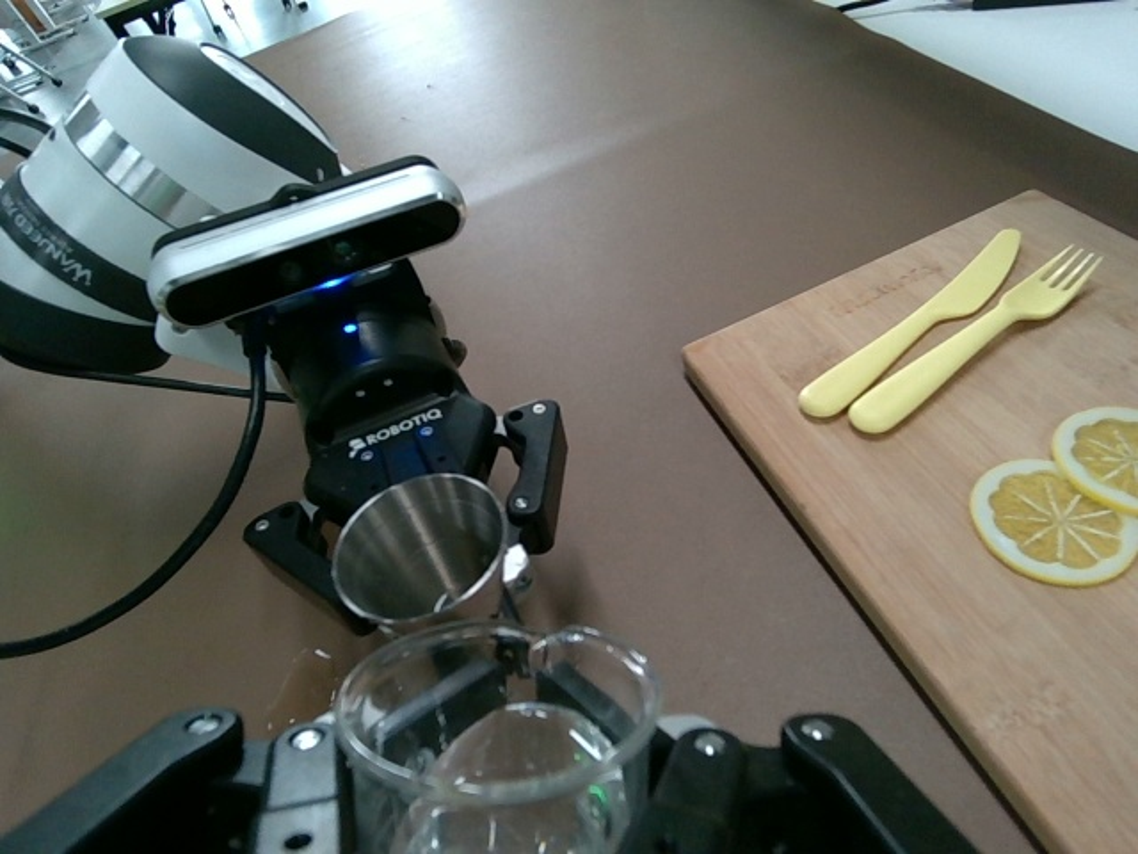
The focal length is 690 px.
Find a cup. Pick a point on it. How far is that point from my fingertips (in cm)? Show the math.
Where the fingertips would meet: pixel (528, 681), depth ≈ 16.4 cm
Cup: pixel (495, 737), depth ≈ 13.0 cm
Forward = object depth − fingertip depth = 13.0 − 16.4 = -3.4 cm
Right of the fingertips ≈ -0.4 cm
Down from the fingertips ≈ -0.1 cm
Distance = √(forward² + right² + down²) = √((-3.4)² + (-0.4)² + (-0.1)²) = 3.4 cm
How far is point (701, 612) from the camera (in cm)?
31.3
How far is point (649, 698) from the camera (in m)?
0.12
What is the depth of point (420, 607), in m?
0.22
